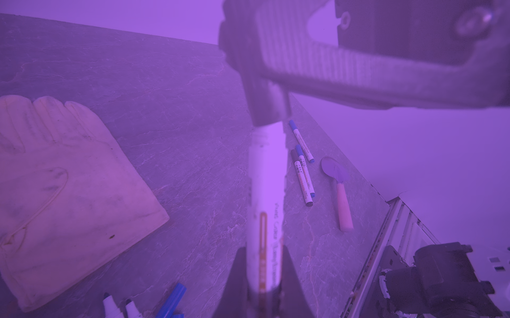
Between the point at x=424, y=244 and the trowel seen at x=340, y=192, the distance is 30.9 cm.
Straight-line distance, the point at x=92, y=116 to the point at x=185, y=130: 13.4 cm.
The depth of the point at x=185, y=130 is 34.7 cm.
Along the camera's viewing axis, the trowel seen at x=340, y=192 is 40.9 cm out.
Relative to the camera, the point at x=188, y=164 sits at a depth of 30.9 cm.
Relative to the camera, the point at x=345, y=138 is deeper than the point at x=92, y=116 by 31.9 cm.
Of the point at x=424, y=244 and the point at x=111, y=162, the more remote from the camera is the point at x=424, y=244.
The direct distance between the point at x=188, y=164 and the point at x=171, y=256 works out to 13.4 cm.
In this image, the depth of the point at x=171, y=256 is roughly 22.6 cm.
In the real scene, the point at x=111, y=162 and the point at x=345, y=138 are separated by 60.1 cm, point to point.
